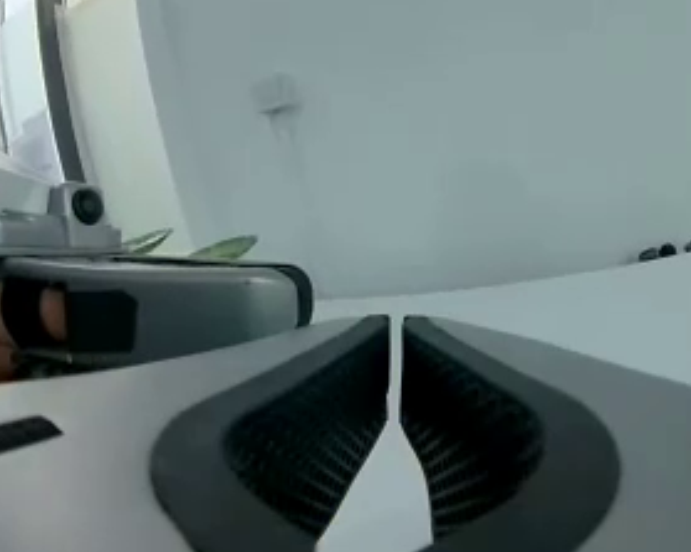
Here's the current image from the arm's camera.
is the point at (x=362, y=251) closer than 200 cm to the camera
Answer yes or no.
yes
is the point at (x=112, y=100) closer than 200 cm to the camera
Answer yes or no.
yes
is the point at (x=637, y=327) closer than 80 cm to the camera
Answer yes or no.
yes
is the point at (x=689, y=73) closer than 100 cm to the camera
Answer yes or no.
yes
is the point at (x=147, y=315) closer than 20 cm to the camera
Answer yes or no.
yes
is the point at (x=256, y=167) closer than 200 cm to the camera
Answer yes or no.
yes
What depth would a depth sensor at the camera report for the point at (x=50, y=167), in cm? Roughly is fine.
167 cm
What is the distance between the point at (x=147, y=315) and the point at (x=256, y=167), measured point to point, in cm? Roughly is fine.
87 cm
